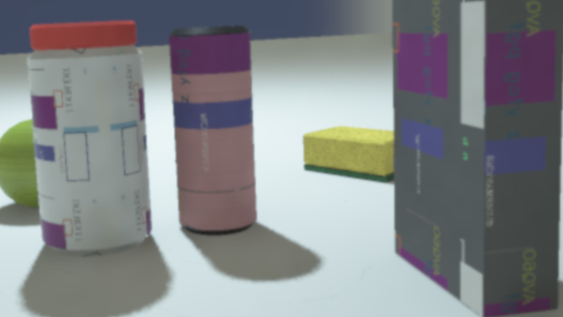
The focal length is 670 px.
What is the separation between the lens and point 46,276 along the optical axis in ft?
1.21

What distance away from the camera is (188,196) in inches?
17.09

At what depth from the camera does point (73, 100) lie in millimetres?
376

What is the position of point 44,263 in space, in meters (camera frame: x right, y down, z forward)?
(-0.140, 0.063, 0.389)

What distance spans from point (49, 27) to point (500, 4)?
240mm

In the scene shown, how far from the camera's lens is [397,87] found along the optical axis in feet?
1.24

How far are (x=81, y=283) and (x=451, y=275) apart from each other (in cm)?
19.0

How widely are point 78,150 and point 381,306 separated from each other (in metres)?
0.19

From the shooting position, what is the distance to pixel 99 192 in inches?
15.34

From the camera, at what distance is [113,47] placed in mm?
385

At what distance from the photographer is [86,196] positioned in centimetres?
38.8

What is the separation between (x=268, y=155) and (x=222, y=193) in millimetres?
270

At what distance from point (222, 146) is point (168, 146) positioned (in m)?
0.35

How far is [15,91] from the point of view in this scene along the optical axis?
1.55 meters

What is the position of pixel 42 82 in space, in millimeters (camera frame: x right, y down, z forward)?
(-139, -44, 379)

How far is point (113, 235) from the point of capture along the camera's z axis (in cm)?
39.8

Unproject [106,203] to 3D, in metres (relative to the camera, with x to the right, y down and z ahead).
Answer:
(-0.103, 0.027, 0.393)
